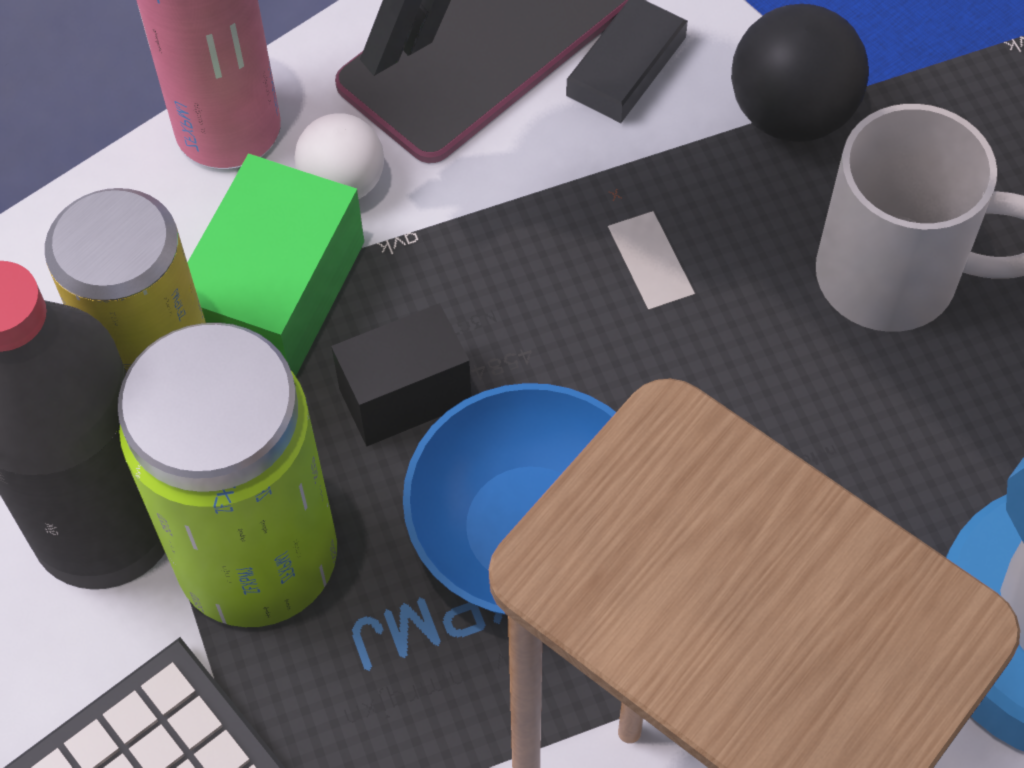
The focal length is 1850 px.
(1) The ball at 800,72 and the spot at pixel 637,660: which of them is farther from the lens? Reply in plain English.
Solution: The ball at 800,72 is the farther one.
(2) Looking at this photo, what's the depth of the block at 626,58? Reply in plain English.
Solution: The camera is 923 mm from the block at 626,58.
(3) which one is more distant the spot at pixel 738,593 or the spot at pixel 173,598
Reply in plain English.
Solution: The spot at pixel 173,598, by depth.
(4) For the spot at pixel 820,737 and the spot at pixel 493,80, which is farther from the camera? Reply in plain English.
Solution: The spot at pixel 493,80 is the farther one.
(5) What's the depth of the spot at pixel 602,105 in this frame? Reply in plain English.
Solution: Its depth is about 919 mm.
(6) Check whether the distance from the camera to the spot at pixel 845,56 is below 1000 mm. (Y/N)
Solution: Y
